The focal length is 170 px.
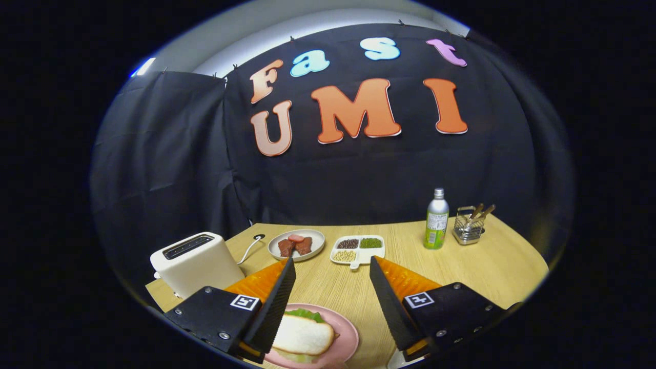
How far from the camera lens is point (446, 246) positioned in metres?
0.373

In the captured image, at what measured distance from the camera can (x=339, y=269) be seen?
1.280 feet

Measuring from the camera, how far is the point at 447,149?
55.0 cm

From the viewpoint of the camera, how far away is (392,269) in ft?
0.378

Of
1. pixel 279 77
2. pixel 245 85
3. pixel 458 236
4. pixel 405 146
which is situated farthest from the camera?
pixel 245 85

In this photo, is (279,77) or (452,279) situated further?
(279,77)

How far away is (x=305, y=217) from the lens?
900 mm

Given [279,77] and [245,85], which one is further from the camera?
[245,85]

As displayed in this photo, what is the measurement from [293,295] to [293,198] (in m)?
0.652

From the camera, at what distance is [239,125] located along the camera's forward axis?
3.028 ft

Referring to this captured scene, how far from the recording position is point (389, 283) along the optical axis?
95mm

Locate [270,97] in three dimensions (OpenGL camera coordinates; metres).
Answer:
(-0.360, 0.624, -0.778)

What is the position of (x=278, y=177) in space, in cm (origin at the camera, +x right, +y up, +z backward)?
(-31.0, 8.8, -90.5)

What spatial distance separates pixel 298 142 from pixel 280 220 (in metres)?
0.557

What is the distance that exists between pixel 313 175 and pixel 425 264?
64.2 centimetres

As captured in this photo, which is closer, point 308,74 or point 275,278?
point 275,278

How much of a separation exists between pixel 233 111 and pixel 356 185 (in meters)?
1.041

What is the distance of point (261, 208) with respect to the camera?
1.060m

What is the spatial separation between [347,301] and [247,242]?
499 mm

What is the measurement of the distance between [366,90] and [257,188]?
897 mm

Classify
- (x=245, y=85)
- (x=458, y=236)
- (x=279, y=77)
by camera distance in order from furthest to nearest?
(x=245, y=85) → (x=279, y=77) → (x=458, y=236)

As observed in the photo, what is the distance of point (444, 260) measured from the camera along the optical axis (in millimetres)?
323

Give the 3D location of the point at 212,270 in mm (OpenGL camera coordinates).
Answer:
(-260, -197, -253)
